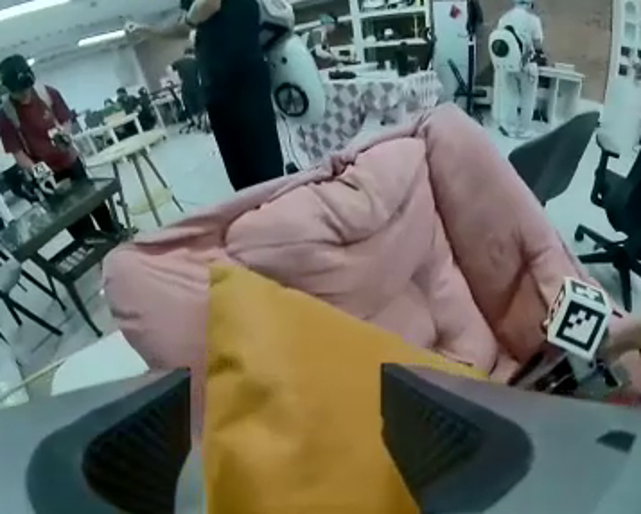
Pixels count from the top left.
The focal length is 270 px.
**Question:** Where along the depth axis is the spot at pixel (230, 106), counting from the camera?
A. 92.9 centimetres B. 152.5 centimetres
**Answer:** A

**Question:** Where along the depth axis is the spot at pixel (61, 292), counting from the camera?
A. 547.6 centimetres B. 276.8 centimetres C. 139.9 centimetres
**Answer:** C

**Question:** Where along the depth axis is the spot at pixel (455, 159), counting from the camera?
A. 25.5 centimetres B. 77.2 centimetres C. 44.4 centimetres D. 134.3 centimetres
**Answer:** C

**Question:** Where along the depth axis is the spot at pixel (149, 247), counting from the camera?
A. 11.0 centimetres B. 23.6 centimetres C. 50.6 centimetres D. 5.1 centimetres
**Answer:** B

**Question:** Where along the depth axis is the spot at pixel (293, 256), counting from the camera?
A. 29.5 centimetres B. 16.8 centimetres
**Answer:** A

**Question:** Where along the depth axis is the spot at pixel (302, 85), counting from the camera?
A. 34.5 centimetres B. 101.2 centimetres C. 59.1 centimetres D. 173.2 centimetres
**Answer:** B

